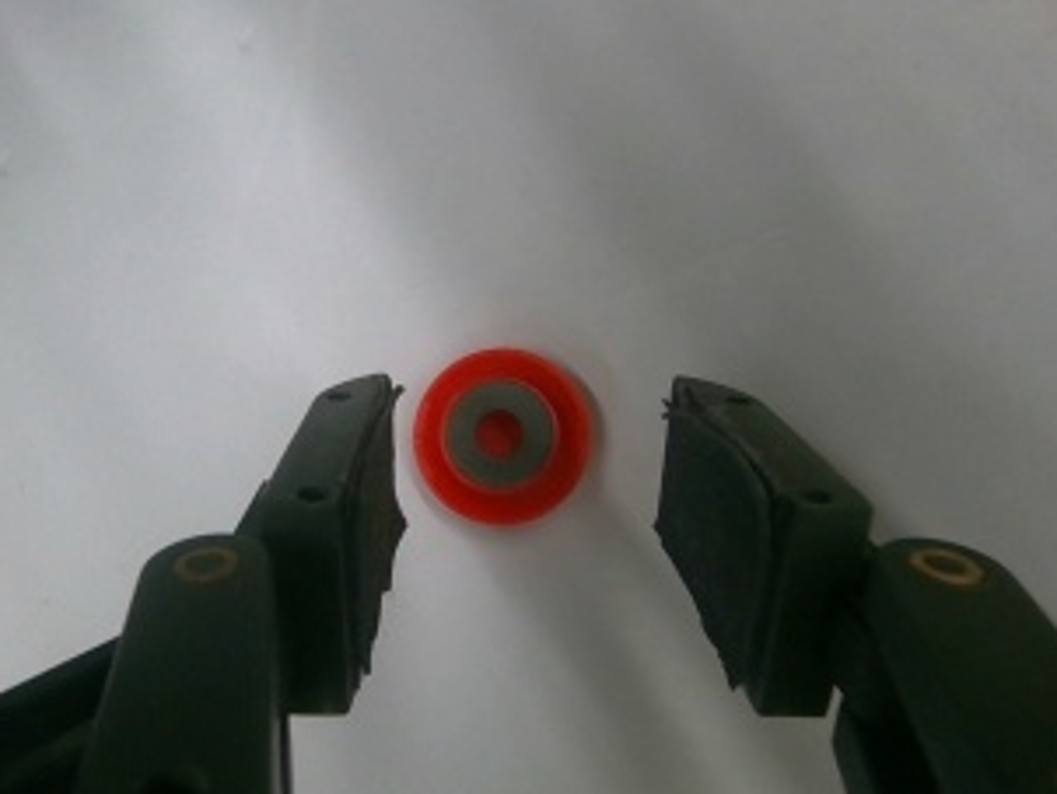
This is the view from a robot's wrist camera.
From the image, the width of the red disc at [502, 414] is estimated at 29 millimeters.
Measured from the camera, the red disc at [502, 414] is 127 millimeters away.
